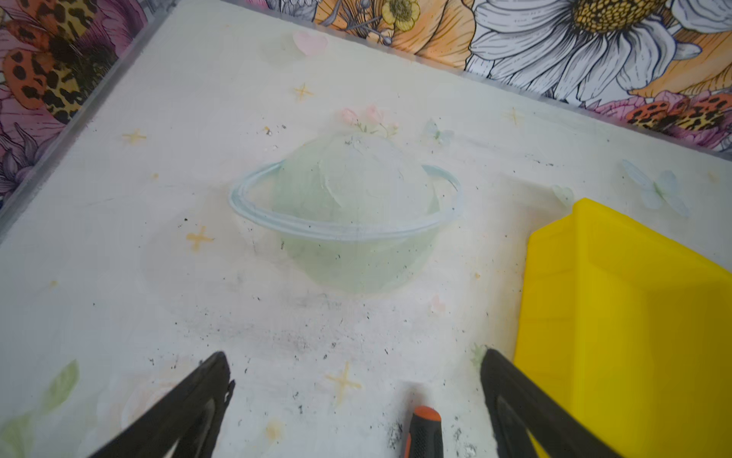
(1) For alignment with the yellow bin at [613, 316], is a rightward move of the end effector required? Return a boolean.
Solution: true
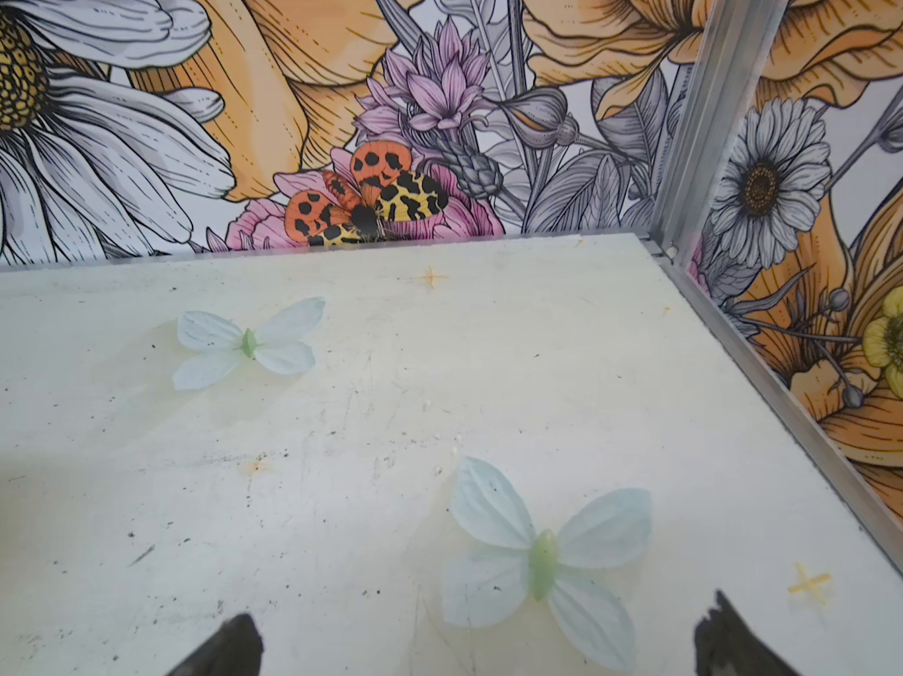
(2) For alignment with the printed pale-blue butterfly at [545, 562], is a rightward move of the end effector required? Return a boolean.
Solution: true
